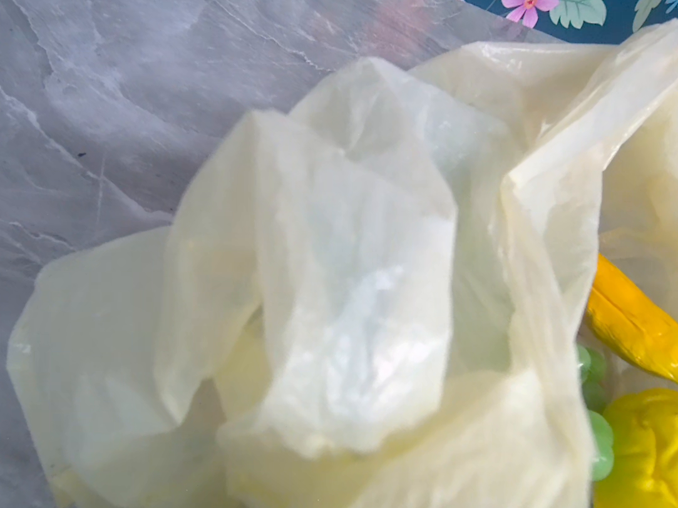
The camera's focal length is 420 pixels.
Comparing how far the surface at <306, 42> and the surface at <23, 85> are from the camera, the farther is the surface at <306, 42>.
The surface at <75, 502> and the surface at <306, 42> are 27.7 centimetres apart.
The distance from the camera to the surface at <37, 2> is 22.7 centimetres.
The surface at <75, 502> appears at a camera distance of 12.5 centimetres.
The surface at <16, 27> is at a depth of 21.4 centimetres.
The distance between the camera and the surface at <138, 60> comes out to 23.3 centimetres.
